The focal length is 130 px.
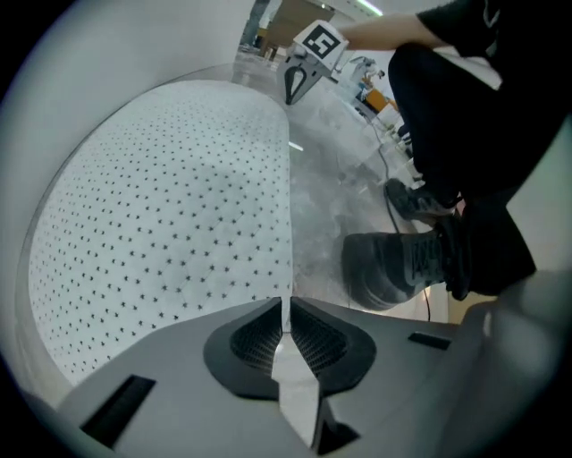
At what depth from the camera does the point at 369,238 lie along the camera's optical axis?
0.522 feet

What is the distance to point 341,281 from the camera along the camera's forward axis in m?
0.169

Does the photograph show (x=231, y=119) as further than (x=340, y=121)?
No

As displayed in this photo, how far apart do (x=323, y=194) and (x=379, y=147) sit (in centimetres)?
70.6

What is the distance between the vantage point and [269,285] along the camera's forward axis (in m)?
0.131

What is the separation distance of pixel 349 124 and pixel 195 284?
0.773 meters

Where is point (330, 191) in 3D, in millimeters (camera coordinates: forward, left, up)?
(224, -83, 73)

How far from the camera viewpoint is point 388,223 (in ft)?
0.930

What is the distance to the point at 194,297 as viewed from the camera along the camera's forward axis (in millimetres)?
101

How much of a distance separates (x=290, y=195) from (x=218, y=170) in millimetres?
101

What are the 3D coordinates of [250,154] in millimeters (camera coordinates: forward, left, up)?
(181, 48, 118)

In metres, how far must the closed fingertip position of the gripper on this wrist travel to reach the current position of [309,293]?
0.045

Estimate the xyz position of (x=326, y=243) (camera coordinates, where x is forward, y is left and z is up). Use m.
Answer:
(0.179, -0.060, -0.014)

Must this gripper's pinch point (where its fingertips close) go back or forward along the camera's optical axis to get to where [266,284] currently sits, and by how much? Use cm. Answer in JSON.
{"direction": "forward", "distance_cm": 2.1}

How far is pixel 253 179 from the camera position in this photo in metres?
0.168

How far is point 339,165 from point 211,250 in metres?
0.305

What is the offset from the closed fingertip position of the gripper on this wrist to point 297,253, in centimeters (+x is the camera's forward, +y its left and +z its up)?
(4.7, -0.9, 3.0)

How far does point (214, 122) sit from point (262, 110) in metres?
0.135

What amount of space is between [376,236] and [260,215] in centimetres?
15.2

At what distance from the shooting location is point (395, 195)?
1.090ft

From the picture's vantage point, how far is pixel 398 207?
0.336 meters

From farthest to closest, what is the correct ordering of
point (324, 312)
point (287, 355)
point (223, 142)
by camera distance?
point (223, 142) > point (287, 355) > point (324, 312)

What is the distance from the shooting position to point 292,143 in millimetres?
235

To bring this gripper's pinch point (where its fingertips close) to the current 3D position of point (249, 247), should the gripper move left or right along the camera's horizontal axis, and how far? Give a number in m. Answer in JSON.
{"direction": "left", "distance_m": 0.042}

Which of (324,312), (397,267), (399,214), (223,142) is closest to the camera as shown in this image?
(324,312)

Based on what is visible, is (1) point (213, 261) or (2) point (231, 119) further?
(2) point (231, 119)
